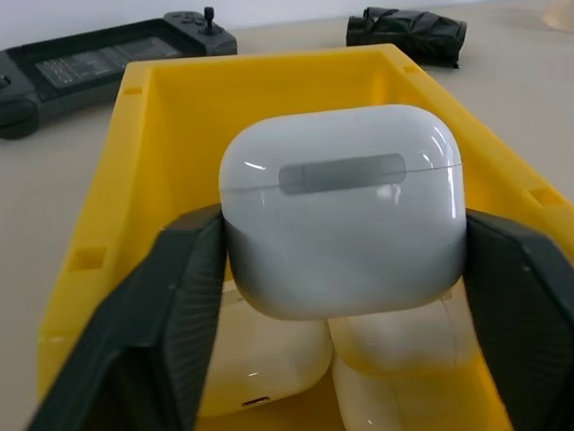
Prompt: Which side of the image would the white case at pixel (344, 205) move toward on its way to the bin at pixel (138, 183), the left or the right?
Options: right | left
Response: left

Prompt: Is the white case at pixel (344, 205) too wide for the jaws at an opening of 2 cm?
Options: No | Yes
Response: Yes

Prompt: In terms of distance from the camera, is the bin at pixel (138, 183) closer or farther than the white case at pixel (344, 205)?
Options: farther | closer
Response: farther

